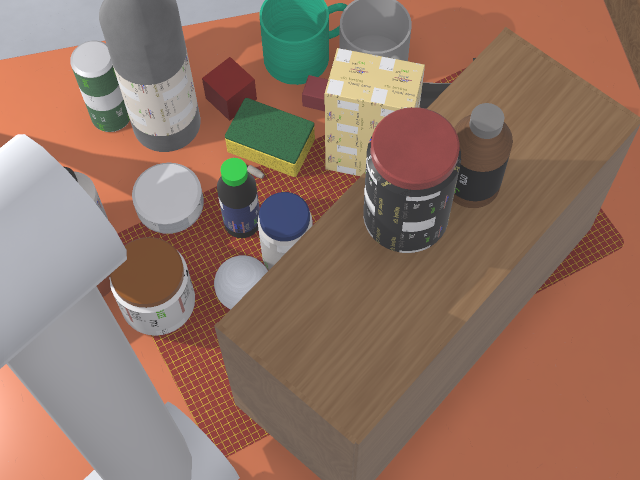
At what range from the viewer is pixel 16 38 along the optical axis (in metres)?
1.811

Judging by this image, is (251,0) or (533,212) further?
(251,0)

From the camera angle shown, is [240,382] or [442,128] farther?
[240,382]

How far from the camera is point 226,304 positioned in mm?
1298

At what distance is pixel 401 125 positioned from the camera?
983 mm

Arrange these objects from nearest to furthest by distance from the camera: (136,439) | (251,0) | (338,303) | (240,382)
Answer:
(136,439) < (338,303) < (240,382) < (251,0)

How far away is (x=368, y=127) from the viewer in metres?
1.300

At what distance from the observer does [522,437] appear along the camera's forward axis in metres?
1.266

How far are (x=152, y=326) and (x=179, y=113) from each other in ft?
0.873

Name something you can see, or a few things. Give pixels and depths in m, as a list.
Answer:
- bottle (482,155): 1.023 m
- jar (281,225): 1.254 m

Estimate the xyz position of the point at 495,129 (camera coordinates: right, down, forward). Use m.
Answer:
(0.157, -0.099, 1.001)

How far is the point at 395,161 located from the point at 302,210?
1.012ft

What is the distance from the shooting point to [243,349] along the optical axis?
41.18 inches

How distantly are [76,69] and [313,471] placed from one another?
0.546m

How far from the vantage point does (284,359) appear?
1042 millimetres

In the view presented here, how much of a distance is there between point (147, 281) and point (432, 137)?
1.374 feet

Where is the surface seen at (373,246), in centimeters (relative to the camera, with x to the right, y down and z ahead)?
(5.2, 0.6, 109.1)

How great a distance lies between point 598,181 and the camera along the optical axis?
117.1 centimetres
